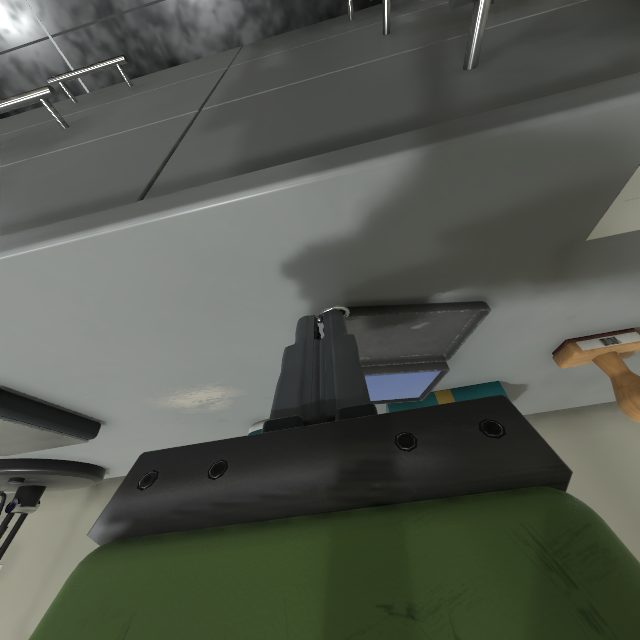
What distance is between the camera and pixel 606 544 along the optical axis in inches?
1.42

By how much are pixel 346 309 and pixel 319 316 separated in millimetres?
15

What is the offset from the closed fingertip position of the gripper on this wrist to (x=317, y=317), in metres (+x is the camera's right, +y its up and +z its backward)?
(-0.004, 0.010, 0.008)

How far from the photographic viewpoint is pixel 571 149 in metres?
0.109

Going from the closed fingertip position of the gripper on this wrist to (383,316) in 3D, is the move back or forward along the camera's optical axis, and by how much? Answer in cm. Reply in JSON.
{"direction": "forward", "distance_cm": 2.8}

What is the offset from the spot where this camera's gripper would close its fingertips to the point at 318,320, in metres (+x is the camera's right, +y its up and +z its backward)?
(-0.003, 0.008, 0.009)

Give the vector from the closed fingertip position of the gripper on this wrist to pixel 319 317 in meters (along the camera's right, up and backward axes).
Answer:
(-0.003, 0.009, 0.010)

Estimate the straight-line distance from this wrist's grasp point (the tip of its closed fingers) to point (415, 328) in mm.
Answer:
82

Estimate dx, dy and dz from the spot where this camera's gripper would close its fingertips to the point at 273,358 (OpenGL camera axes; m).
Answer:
(-0.041, -0.024, -0.063)

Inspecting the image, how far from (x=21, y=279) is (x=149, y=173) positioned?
0.340 feet

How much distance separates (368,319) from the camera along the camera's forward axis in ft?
0.598

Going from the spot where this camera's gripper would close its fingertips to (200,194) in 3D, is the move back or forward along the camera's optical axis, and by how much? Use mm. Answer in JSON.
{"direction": "back", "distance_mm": 36}

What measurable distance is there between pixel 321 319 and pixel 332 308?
0.010 metres

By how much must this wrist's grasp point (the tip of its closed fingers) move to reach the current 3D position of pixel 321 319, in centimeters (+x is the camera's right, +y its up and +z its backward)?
(-0.2, 0.8, 0.9)

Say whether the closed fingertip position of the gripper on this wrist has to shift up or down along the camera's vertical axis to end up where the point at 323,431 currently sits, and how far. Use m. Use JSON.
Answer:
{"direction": "down", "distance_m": 0.019}

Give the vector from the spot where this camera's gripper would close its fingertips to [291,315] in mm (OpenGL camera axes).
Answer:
(-22, 11, -22)

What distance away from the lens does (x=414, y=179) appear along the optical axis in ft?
0.369

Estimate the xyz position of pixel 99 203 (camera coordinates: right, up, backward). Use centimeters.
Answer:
(-14.3, 7.5, -16.9)

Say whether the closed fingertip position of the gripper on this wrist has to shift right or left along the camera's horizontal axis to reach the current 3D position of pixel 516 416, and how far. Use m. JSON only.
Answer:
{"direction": "right", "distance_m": 0.039}

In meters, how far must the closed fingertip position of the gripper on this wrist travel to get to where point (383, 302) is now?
0.049
